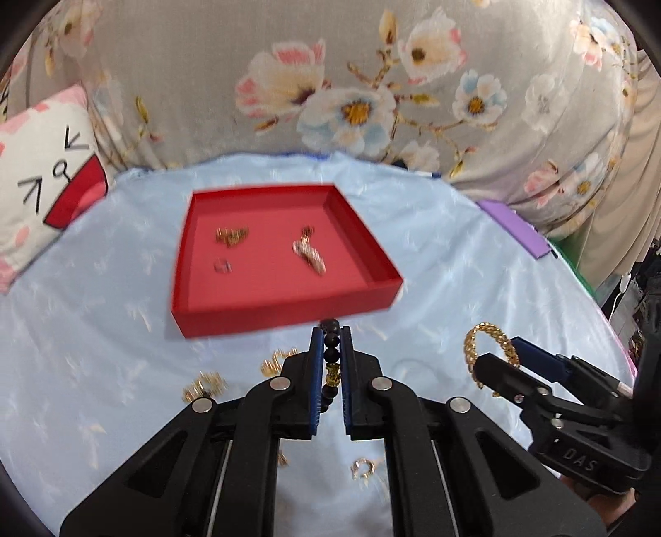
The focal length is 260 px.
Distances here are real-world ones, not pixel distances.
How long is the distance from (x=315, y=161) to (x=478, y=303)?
428mm

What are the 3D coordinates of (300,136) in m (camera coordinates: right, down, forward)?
(-0.068, -0.300, 0.524)

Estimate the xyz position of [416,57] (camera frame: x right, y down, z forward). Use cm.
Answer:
(18.0, -44.3, 37.4)

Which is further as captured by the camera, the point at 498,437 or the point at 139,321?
the point at 139,321

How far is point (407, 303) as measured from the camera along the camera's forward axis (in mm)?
319

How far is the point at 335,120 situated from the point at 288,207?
0.247 metres

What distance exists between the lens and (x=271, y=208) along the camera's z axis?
0.421m

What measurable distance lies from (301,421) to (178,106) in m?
0.586

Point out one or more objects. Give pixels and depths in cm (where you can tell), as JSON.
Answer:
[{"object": "red tray", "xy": [281, 317], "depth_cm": 24.9}, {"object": "small ring", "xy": [362, 469]}, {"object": "black bead bracelet", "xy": [331, 351]}, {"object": "bangle", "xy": [483, 332]}]

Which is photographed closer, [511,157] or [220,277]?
[220,277]

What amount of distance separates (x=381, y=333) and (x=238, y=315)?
0.156 m

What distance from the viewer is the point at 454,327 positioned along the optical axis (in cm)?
29.9

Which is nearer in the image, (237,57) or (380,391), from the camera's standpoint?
(380,391)

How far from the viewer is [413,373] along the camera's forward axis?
0.800ft

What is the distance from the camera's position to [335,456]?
17.2 cm

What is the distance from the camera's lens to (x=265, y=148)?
53.1cm

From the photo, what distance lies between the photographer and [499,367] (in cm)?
11.4

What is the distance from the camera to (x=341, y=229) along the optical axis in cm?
41.3
